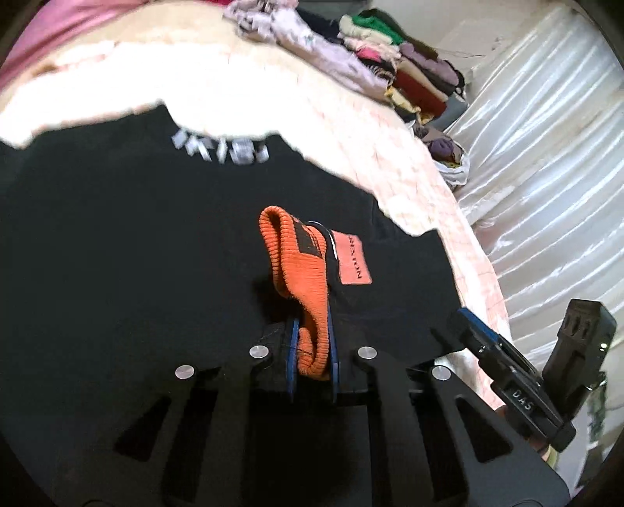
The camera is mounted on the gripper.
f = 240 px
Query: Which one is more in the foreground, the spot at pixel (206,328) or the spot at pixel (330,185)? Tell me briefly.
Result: The spot at pixel (206,328), it seems.
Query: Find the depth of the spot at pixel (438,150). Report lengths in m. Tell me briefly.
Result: Estimated at 1.274 metres.
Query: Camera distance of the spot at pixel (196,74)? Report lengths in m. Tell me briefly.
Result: The spot at pixel (196,74) sits about 0.249 metres away.
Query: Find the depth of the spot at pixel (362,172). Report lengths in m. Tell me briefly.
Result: Depth: 0.325 metres.
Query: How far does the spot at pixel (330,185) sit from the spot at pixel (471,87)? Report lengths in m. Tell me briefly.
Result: Around 2.072 metres.
